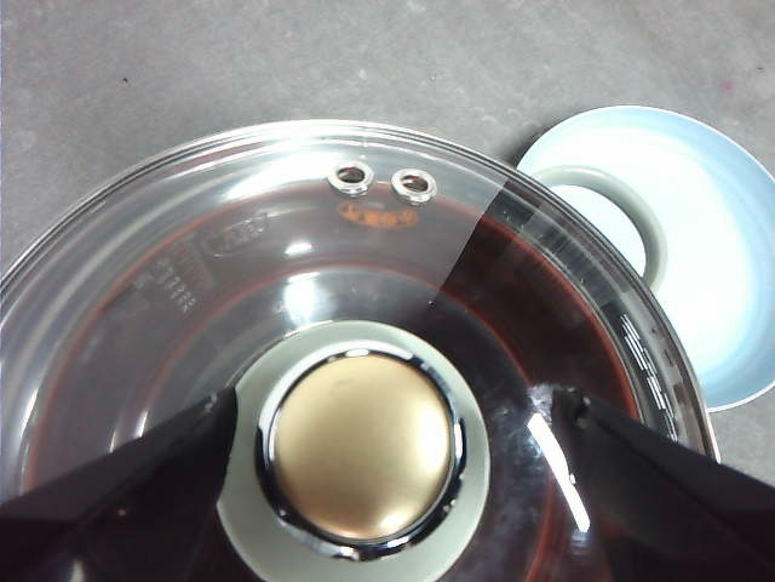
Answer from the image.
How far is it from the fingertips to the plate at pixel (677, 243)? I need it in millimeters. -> 303 millimeters
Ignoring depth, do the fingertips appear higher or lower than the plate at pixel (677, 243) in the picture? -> lower
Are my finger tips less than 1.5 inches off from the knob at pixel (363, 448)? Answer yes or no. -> yes
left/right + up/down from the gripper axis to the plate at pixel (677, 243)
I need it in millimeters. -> right 185 millimeters / down 26 millimeters
